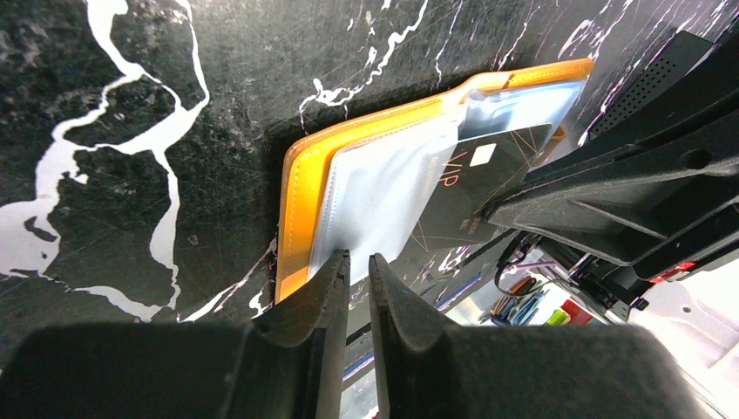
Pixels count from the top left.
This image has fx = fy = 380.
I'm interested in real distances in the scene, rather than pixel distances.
> Measure the straight-line distance from the spot at pixel (403,294) to the spot at pixel (24,105). Tell me briefly.
I get 84 millimeters.
> Could you work out the distance between the spot at pixel (470,285) and the spot at pixel (39,179)? Tell me briefly.
Somewhere around 460 millimeters.
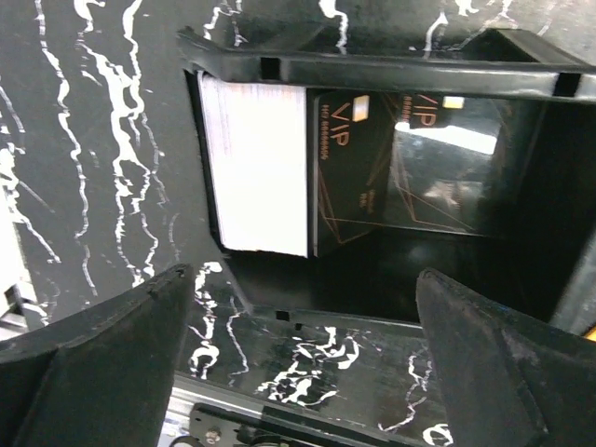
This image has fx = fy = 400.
> Measure the straight-line distance from the spot at pixel (575,371) to the spot at pixel (154,270). Tell me briefly.
I get 288 millimeters.
> Could you work out the distance between the spot at pixel (585,150) and the spot at pixel (551,212)? Tell me briefly.
Somewhere around 34 millimeters.
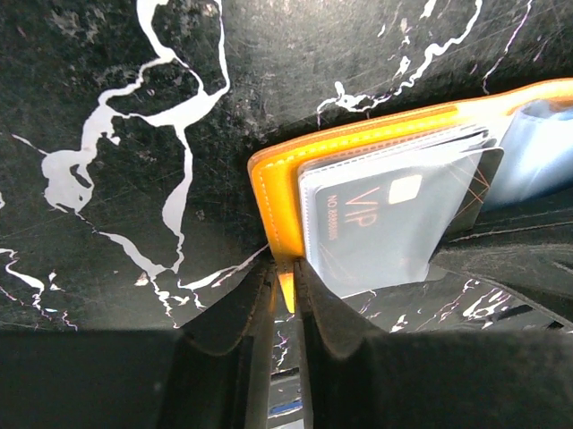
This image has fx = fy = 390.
> Measure the straight-line distance from the spot at pixel (33,225) to the spot at pixel (98,180). Tell me briefly.
I get 23 millimeters.
> Could you work out the distance between the spot at pixel (379,157) and the spot at pixel (33,134)? Tell me briefly.
Somewhere around 82 millimeters.
